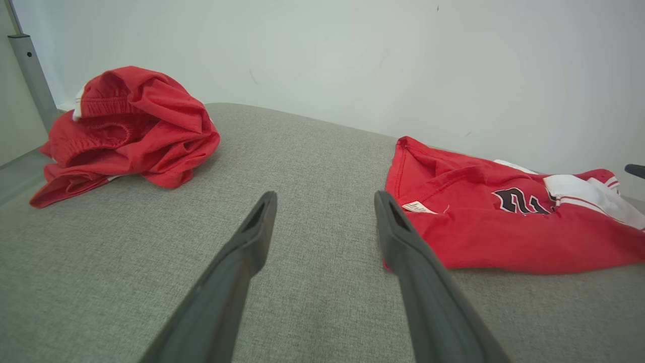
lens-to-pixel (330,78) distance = 59.1 centimeters
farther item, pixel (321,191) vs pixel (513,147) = pixel (513,147)
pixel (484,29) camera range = 50.1 centimeters
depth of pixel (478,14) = 49.0 centimeters
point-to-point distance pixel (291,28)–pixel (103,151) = 46.0 centimeters
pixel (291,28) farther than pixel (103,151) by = 30.9 centimeters
